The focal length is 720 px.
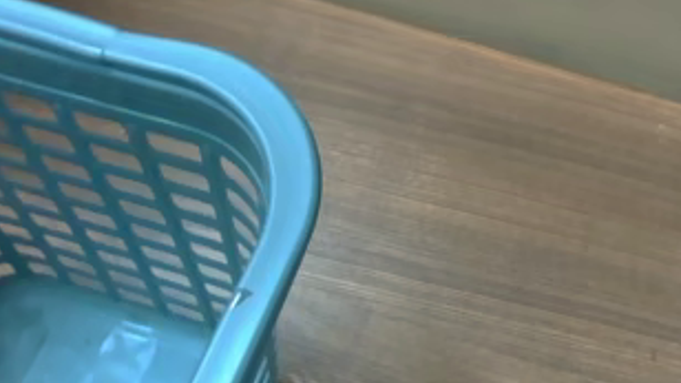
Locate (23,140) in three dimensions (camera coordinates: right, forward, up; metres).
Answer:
(-0.152, 0.375, 0.024)

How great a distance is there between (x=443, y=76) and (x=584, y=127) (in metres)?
0.14

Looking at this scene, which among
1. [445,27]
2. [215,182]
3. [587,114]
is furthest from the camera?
[445,27]

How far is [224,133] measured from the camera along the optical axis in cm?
30.6

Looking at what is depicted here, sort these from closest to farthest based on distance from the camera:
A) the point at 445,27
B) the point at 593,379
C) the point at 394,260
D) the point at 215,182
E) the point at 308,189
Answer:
the point at 308,189 < the point at 215,182 < the point at 593,379 < the point at 394,260 < the point at 445,27

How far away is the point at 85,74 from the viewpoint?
31.5 cm

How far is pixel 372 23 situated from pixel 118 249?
0.35 metres

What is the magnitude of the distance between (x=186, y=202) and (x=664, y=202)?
0.39 metres

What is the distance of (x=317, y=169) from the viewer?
26.9cm

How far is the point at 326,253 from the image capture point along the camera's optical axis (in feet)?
1.85

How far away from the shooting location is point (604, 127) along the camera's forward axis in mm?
612

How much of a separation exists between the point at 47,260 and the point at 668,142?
19.54 inches

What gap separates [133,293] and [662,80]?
1.578 feet

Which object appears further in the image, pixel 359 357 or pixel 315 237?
pixel 315 237

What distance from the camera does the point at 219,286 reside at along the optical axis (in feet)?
1.43

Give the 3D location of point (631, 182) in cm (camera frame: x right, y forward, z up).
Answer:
(24.6, 58.0, 0.8)

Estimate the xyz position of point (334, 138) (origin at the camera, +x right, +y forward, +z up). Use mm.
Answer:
(-3, 622, 45)

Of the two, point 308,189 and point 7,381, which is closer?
point 308,189

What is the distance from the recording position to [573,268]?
542 millimetres

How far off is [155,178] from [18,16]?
0.09m

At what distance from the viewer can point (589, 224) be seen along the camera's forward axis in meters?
0.56

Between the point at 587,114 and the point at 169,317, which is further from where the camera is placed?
the point at 587,114

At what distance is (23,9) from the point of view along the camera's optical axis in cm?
31.5
